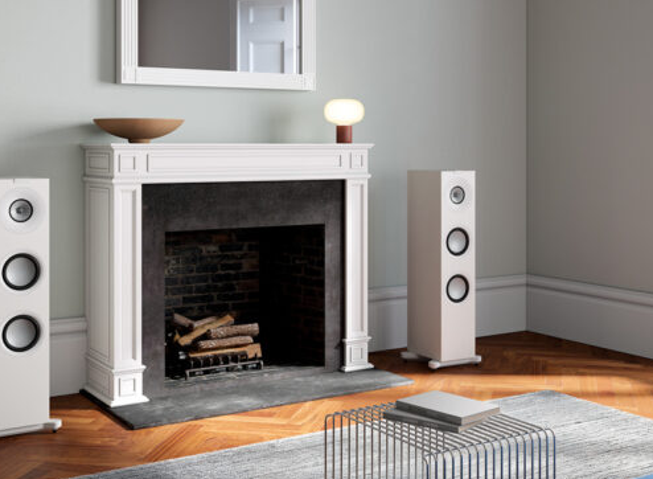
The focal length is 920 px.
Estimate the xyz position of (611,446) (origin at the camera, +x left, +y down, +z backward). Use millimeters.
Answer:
(-1161, 843, -3743)

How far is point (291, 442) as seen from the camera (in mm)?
3891

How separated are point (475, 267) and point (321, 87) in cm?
143

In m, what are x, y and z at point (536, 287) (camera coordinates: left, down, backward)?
(-1.43, 0.33, -6.24)

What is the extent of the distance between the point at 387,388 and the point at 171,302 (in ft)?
4.42

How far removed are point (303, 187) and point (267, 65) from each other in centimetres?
73

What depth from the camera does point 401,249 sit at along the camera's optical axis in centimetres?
576

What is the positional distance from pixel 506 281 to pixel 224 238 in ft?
6.61

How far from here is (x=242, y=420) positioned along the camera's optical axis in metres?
4.27

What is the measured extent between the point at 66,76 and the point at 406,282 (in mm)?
2372

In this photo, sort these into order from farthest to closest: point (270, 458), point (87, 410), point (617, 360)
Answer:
point (617, 360) → point (87, 410) → point (270, 458)

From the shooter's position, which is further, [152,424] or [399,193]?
[399,193]

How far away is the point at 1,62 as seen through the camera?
14.8 feet

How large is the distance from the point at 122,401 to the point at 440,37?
2.98m

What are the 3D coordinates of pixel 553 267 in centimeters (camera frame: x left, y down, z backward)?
(-152, 19, -612)

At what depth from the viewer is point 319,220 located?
5.05 meters

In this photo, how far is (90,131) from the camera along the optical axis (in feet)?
15.6

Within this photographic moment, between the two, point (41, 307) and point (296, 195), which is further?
point (296, 195)

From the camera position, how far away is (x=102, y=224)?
4563 millimetres

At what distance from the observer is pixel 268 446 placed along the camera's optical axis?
3.85m

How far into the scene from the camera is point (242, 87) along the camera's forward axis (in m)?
5.09

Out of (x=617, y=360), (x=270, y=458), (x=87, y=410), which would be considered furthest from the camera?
(x=617, y=360)

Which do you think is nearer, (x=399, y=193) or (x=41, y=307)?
(x=41, y=307)
